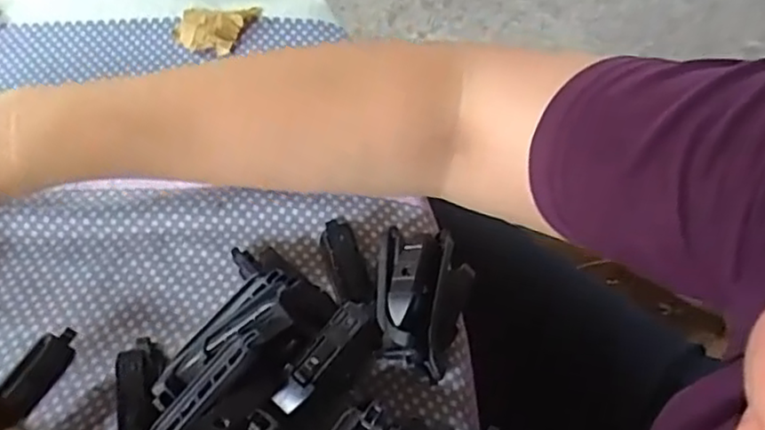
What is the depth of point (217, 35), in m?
0.386
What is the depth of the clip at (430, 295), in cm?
30.1
